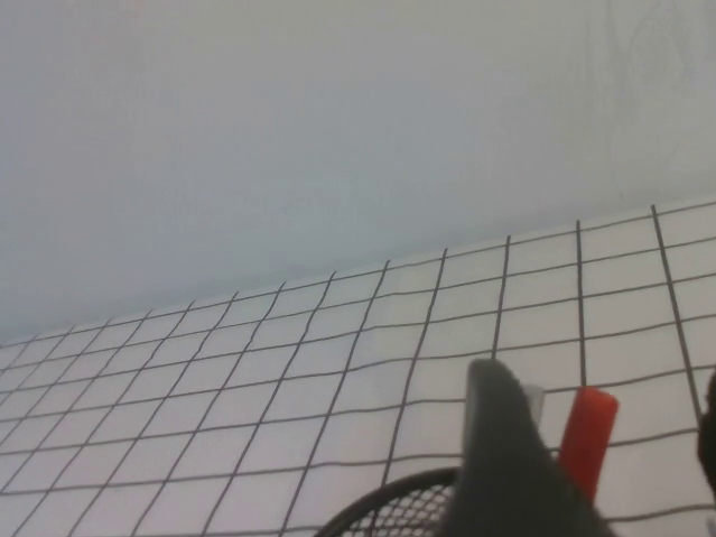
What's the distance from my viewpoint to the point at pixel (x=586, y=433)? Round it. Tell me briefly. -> Maybe 15 centimeters.
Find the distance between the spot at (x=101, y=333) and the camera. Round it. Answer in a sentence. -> The spot at (x=101, y=333) sits about 64 centimeters away.
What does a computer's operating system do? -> It manages the computer's hardware and lets other programs run on it.
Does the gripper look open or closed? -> It appears open.
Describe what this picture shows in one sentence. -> A white surface with a grid of dark lines stretches toward a plain pale wall, with a dark mesh-like item, a red object and blurry dark gripper parts in the foreground.
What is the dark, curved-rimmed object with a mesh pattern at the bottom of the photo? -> It looks like a black mesh container or basket, only partly in view.
